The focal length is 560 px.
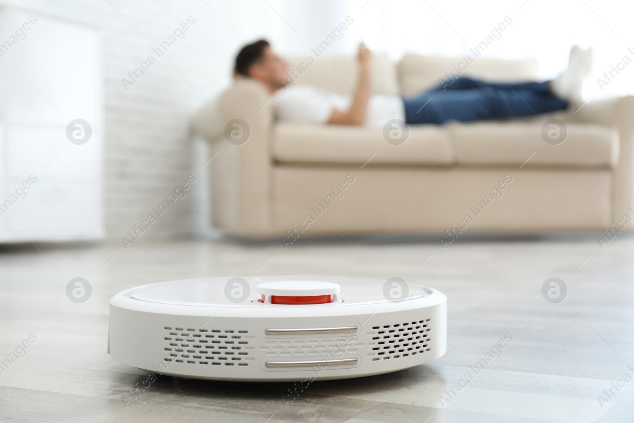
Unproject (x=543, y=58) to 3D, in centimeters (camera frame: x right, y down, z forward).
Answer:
(145, -98, 361)

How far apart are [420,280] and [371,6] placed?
2936 mm

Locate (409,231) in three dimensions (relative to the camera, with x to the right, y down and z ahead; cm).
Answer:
(41, 9, 249)

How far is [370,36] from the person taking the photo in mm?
3812

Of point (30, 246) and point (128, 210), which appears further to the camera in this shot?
point (128, 210)

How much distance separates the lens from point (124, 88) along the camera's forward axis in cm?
286

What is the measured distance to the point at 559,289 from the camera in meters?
1.21

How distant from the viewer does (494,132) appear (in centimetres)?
246

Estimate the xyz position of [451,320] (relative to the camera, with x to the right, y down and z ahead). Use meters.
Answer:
(0.21, 0.17, 0.89)

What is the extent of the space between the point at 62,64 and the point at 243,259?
3.93 ft

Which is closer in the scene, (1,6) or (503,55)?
(1,6)

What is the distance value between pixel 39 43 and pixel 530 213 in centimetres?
219

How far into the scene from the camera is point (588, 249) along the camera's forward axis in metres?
2.23

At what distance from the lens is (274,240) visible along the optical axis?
8.84 ft

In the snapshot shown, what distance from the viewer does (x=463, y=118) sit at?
2719 millimetres

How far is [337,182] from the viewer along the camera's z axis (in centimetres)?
240

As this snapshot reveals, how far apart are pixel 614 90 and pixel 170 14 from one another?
2629 mm

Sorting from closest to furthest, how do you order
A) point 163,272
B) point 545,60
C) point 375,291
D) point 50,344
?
point 375,291, point 50,344, point 163,272, point 545,60

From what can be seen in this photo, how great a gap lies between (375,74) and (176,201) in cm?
133

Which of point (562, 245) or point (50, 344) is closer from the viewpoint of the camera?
point (50, 344)

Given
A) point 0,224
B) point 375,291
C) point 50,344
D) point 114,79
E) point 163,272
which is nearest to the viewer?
point 375,291

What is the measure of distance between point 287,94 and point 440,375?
6.55 feet

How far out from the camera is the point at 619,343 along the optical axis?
0.72 meters
